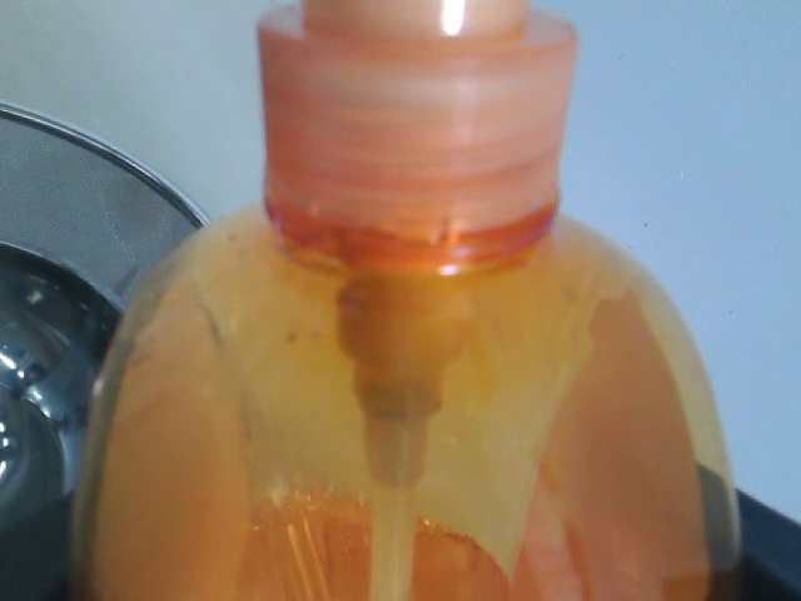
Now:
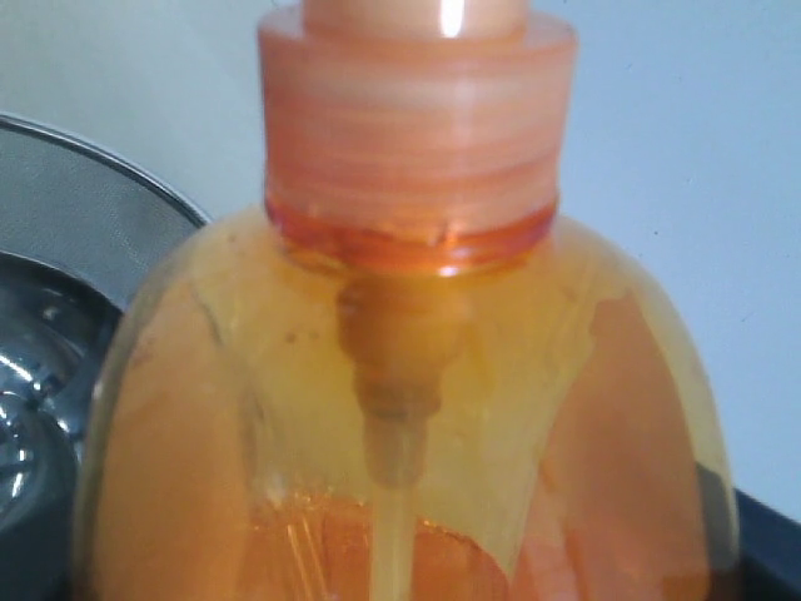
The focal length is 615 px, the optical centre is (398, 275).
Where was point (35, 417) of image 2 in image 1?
[19, 405]
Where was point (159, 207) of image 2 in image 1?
[147, 195]
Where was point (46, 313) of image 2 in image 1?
[30, 300]
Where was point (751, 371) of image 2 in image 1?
[743, 365]
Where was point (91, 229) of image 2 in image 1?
[78, 217]
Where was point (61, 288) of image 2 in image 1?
[46, 276]
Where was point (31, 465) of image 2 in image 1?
[15, 453]
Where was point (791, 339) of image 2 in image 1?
[783, 333]
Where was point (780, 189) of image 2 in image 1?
[773, 182]
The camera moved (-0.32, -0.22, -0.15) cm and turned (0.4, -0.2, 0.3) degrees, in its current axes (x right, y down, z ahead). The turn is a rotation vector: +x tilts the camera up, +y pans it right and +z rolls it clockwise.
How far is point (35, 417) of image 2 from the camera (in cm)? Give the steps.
Match in image 1: (19, 405)
Lens distortion: small
With the camera's turn undone = (19, 405) rotated by (-0.4, 0.2, -0.3) degrees = (22, 411)
Shift in x = 22 - 35 = -13 px
Pixels from centre = 22 - 398 = -376 px
Depth = (focal length * move right - pixels from centre * move ahead) / shift = (615 * (-0.32) - (-376) * (-0.15)) / (-13) = (-196.8 - 56.4) / (-13) = -253.2 / (-13) = 19.5 cm
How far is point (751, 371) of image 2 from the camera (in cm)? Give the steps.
Match in image 1: (743, 365)
Lens distortion: small
With the camera's turn undone = (743, 365) rotated by (-0.4, 0.2, -0.3) degrees = (747, 368)
Shift in x = 747 - 751 = -4 px, too small to triangulate
Depth: about 32.9 cm
